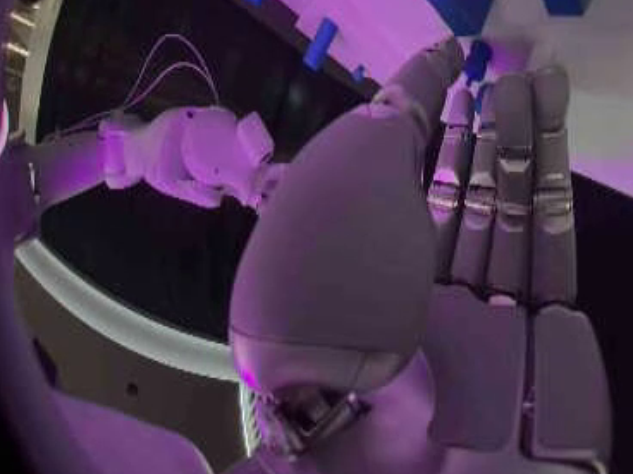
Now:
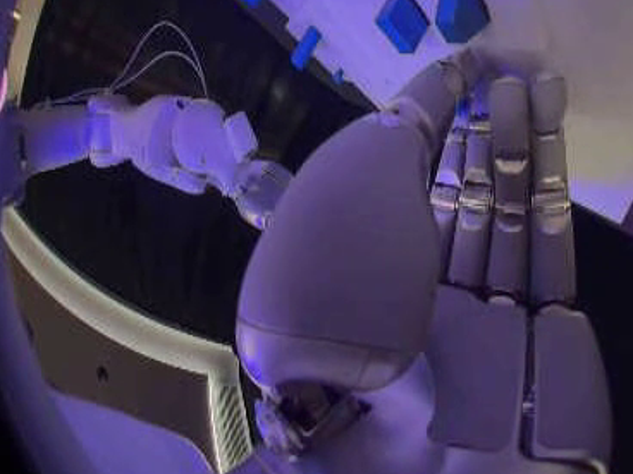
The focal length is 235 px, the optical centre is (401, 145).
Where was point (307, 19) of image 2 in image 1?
[320, 12]
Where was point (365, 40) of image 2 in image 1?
[393, 28]
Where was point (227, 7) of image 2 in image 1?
[236, 14]
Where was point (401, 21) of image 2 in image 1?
out of view
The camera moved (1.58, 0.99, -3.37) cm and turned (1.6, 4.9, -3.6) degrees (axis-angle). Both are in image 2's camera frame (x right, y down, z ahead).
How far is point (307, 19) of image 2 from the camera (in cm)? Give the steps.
In image 1: (320, 12)
Lens distortion: too large to triangulate
Depth ≈ 23.2 cm
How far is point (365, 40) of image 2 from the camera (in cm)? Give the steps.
In image 1: (393, 28)
Lens distortion: too large to triangulate
Depth ≈ 18.8 cm
